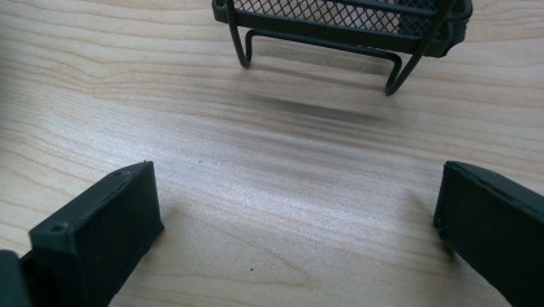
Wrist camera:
For this image, determine the depth of pixel x=216, y=289. [metres] Just the number.

0.087

Of pixel x=376, y=43 and pixel x=236, y=65, which one is farther from the camera?

pixel x=236, y=65

Which lies at the greater depth: pixel x=37, y=11 or pixel x=102, y=297?

pixel x=37, y=11

From this vantage point, how far off is pixel x=492, y=147? [metres] Just the number.

0.108

How far back from the lens is pixel x=40, y=200? [metres] Just the number.

0.100

what is distance between pixel x=492, y=147 and pixel x=216, y=289
[metres] Just the number.

0.113

